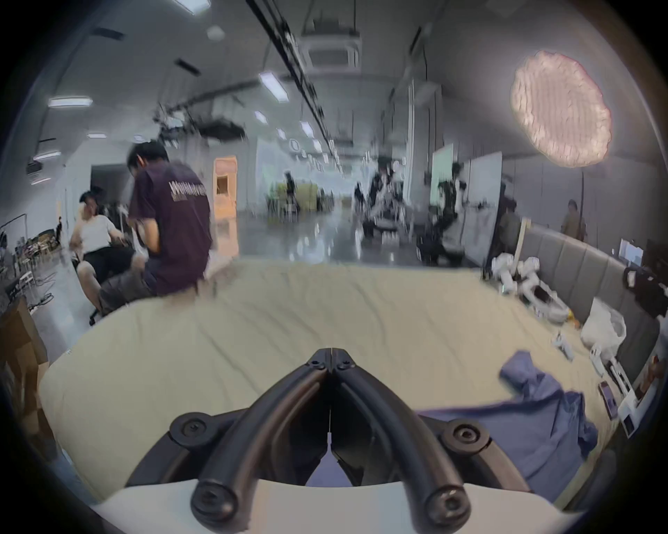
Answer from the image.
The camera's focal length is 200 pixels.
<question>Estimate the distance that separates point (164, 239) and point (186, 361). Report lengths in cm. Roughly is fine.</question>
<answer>44 centimetres.</answer>
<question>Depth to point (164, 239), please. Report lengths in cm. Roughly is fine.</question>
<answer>51 centimetres.</answer>
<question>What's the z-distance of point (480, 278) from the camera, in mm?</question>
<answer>897 millimetres.</answer>
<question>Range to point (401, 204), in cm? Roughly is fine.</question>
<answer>401 centimetres.</answer>
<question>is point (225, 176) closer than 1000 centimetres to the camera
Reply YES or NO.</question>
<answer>YES.</answer>
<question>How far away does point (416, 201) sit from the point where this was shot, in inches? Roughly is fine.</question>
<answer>202 inches.</answer>
